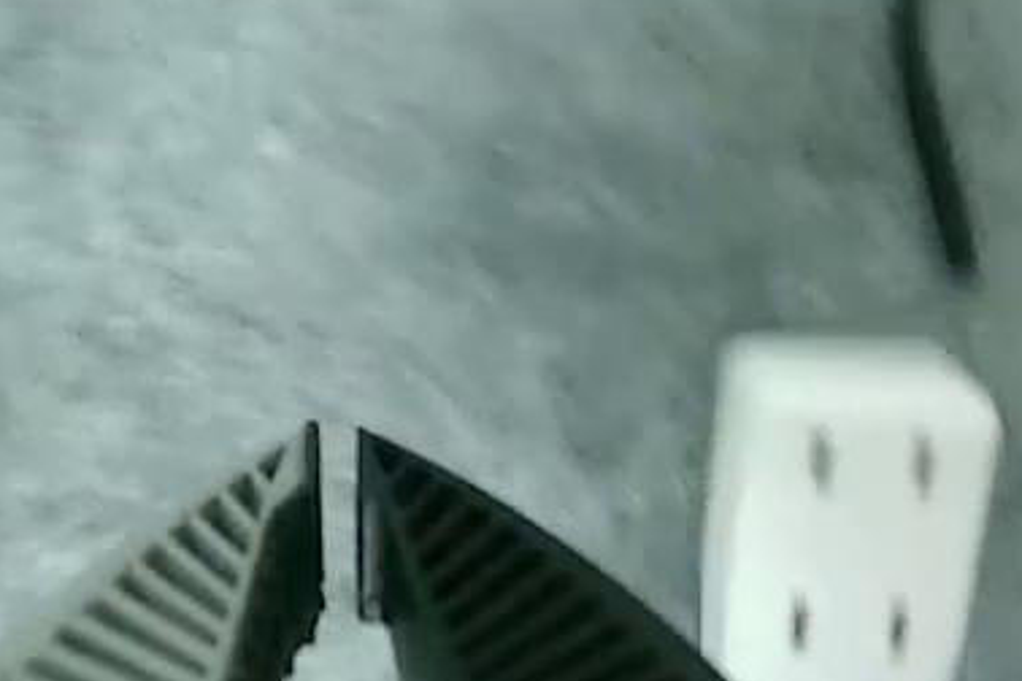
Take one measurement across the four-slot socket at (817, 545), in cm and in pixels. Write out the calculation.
Real size ≈ 3.4 cm
Endpoints: (704, 534), (978, 563)
Apparent size = √((978 - 704)² + (563 - 534)²) = 276 px
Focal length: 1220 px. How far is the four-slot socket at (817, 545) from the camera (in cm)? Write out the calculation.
Depth = focal length · real size / apparent size = 1220 · 3.4 / 276 = 15.0 cm
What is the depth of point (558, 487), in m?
0.170
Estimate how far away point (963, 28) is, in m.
0.168
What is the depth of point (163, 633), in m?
0.092
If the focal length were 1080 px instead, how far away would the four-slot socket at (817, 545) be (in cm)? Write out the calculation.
Depth = focal length · real size / apparent size = 1080 · 3.4 / 276 = 13.3 cm
